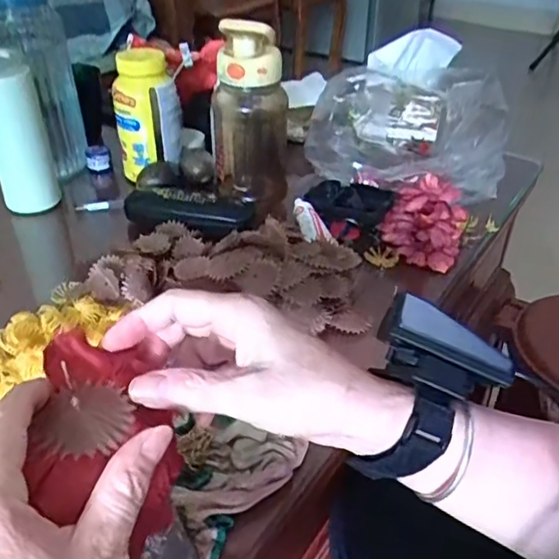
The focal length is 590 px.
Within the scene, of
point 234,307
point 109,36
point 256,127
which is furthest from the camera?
point 109,36

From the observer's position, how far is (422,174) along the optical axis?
0.703 metres

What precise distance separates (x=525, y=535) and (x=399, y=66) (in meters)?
0.633

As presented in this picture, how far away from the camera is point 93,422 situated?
27.5 cm

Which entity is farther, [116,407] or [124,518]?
[116,407]

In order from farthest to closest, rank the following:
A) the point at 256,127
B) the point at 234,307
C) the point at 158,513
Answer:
the point at 256,127 → the point at 234,307 → the point at 158,513

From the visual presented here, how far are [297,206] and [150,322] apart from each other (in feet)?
1.367

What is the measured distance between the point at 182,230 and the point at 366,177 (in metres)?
0.237

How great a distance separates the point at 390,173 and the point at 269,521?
0.443 metres

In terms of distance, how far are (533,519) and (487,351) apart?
0.325 ft

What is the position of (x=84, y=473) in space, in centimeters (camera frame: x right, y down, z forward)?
(-8.5, 8.4, 25.7)

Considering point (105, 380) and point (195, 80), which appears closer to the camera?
point (105, 380)

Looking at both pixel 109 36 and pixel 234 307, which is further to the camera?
pixel 109 36

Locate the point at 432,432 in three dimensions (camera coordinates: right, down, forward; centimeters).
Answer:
(7.9, 7.9, 30.4)

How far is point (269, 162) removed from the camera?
75.6 cm

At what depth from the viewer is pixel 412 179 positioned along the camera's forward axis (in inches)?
28.05

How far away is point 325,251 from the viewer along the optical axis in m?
0.615

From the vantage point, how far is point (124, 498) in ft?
0.800

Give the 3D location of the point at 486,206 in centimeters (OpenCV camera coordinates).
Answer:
(27.3, -9.6, 78.0)

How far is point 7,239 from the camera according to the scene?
0.820 meters

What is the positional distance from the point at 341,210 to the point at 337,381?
425 millimetres

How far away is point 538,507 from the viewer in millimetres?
322

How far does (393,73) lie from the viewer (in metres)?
0.818
